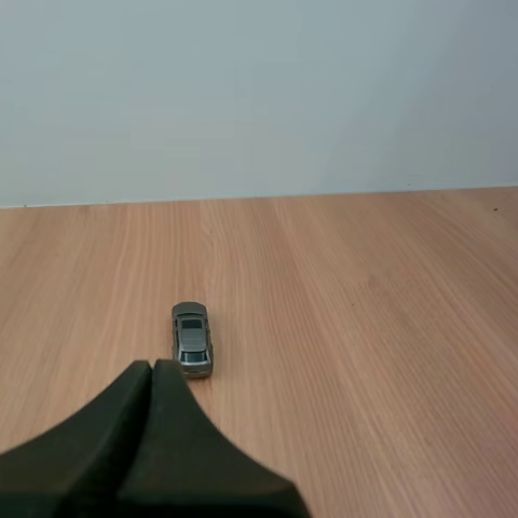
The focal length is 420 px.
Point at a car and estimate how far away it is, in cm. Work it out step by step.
Position in the image: (193, 350)
Opposite edges: (173, 340), (210, 339)
Apparent span = √((210 − 173)² + (340 − 339)²) = 37 px
Real span ≈ 2.4 cm
Distance = focal length × real span ÷ apparent span = 420 × 2.4 ÷ 37 = 27.2 cm
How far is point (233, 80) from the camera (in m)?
0.411
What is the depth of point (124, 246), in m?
0.407
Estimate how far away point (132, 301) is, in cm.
34.0
